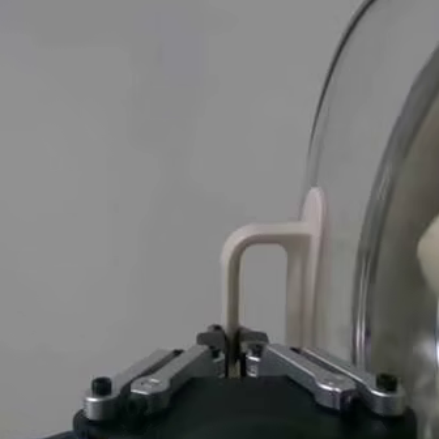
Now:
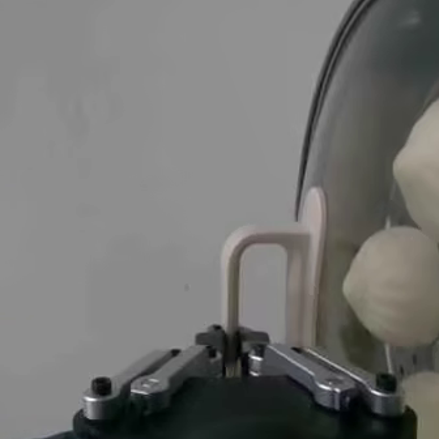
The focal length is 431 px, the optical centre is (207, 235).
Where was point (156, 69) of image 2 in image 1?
[243, 15]
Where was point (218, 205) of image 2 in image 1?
[279, 159]
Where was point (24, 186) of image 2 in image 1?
[96, 107]
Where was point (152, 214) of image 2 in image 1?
[213, 156]
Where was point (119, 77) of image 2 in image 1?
[207, 17]
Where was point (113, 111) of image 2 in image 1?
[194, 49]
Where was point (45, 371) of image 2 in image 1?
[83, 290]
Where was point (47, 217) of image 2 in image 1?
[113, 141]
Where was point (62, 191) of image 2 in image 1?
[131, 118]
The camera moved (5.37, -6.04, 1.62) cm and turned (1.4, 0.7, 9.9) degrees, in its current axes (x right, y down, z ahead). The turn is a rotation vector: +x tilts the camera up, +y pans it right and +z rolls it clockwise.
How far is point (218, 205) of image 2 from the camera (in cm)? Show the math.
Match in image 1: (279, 159)
Lens distortion: small
Without the rotation = (279, 159) rotated by (-1.4, -0.7, -9.9) degrees = (260, 159)
Parallax in y = 159 - 205 = -46 px
Pixels from centre = 159 - 235 = -76 px
Depth = (focal length * move down - pixels from centre * move ahead) / parallax = (431 * (-6.04) - (-76) * 1.62) / (-46) = (-2603.24 - (-123.12)) / (-46) = -2480.12 / (-46) = 53.9 cm
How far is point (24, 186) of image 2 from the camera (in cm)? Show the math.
Match in image 1: (96, 107)
Lens distortion: small
Without the rotation = (96, 107) rotated by (-1.4, -0.7, -9.9) degrees = (72, 139)
Parallax in x = 72 - 24 = 48 px
Pixels from centre = 72 - 207 = -135 px
Depth = (focal length * move right - pixels from centre * move ahead) / parallax = (431 * 5.37 - (-135) * 1.62) / 48 = (2314.47 - (-218.7)) / 48 = 2533.17 / 48 = 52.8 cm
